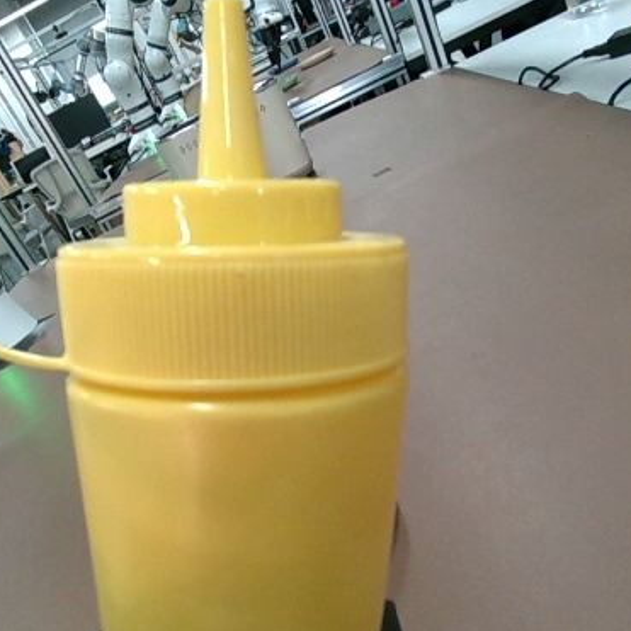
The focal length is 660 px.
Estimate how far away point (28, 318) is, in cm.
115.2
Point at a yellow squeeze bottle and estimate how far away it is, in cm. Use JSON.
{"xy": [235, 332], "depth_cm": 8.2}
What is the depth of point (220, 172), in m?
0.091
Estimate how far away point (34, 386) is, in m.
0.912
